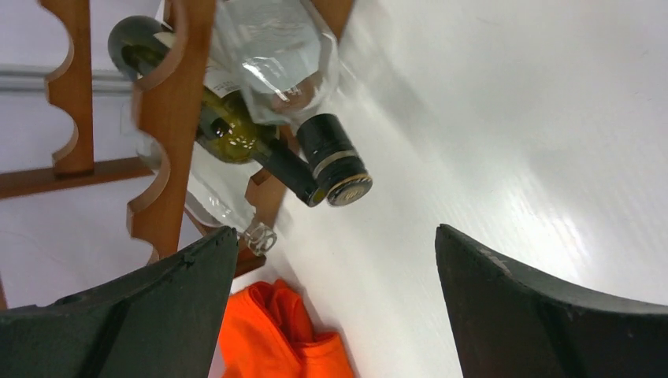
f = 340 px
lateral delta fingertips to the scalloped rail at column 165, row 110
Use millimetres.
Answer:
105 millimetres to the left
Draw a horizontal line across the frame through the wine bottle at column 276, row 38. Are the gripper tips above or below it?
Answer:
Below
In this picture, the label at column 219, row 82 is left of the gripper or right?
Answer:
Left
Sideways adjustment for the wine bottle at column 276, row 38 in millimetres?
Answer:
36 millimetres to the left
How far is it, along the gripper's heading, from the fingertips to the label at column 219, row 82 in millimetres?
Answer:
192 millimetres
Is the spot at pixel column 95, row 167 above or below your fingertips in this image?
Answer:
Above
